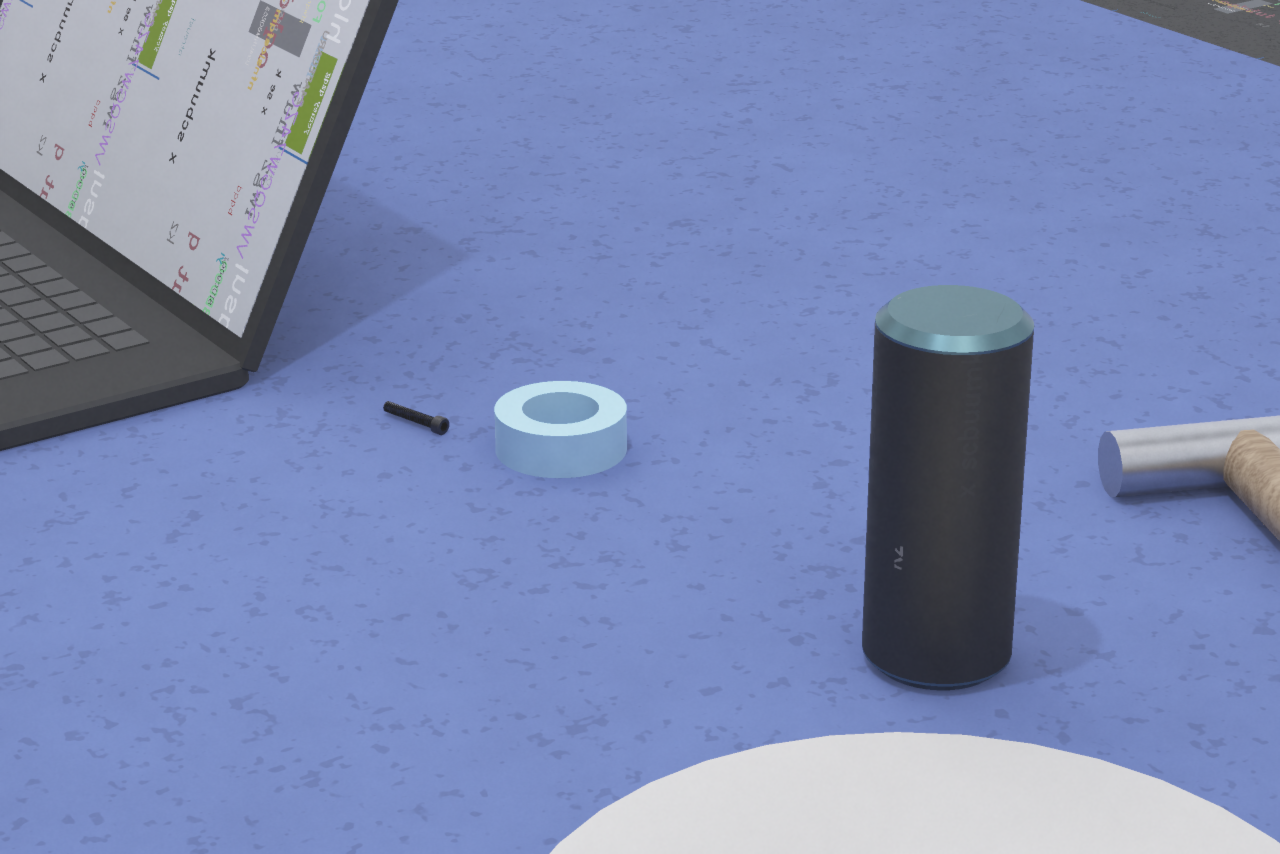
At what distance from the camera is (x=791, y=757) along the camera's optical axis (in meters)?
0.839

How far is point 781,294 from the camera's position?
123.6cm

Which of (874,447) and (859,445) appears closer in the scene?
(874,447)

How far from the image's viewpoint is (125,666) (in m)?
0.920

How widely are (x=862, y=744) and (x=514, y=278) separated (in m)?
0.465

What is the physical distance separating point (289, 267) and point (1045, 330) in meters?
0.347

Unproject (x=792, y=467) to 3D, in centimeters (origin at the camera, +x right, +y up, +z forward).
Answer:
(6.3, -1.7, 106.5)

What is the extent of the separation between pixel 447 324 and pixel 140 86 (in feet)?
0.640

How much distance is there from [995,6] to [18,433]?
0.827 meters

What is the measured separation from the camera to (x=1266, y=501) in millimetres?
998

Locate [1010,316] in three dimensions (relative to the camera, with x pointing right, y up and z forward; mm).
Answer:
(123, 37, 863)

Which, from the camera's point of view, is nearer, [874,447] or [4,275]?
[874,447]

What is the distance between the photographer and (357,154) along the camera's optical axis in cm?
142.1

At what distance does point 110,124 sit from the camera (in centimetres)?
126.1

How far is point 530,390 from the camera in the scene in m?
1.089

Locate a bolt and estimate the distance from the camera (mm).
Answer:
(418, 417), 1098 mm

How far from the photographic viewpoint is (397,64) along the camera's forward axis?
1.572 meters

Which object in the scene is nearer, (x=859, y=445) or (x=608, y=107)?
(x=859, y=445)
